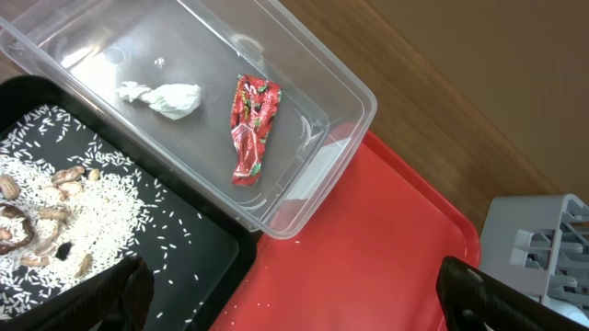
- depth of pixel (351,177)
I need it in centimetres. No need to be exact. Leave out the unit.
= 40
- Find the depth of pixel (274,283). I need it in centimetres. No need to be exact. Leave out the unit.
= 34
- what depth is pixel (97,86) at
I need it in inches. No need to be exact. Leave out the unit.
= 12
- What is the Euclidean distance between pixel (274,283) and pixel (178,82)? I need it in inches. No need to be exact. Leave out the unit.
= 10
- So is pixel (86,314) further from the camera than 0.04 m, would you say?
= Yes.
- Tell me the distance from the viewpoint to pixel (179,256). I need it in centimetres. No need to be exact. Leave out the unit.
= 31
